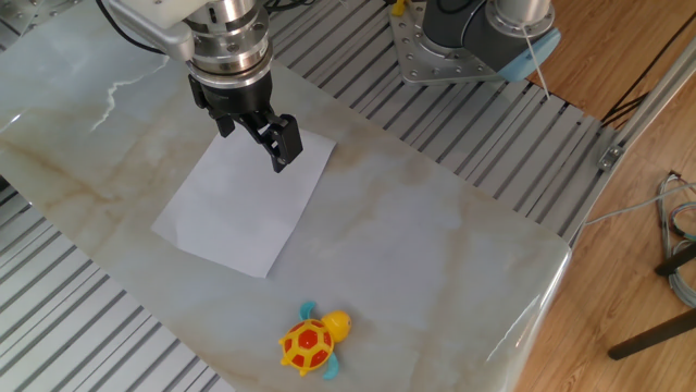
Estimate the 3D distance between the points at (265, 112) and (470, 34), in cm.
51.2
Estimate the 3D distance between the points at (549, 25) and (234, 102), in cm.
57.8
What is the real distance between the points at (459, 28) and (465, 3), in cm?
4.4
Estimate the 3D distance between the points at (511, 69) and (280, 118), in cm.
50.5
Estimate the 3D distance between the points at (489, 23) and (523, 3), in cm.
7.9
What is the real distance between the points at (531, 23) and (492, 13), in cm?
6.9
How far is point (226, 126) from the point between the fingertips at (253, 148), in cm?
4.5
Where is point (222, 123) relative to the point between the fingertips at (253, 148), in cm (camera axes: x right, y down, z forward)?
-3.8, -3.1, -1.2
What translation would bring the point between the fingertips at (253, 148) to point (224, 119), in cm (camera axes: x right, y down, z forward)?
-3.5, -3.6, -1.3
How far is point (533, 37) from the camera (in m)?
0.83
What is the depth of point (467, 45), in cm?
93.2
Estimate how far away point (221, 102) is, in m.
0.52
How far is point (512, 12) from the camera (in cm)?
80.2
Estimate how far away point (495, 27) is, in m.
0.84
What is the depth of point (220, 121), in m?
0.63
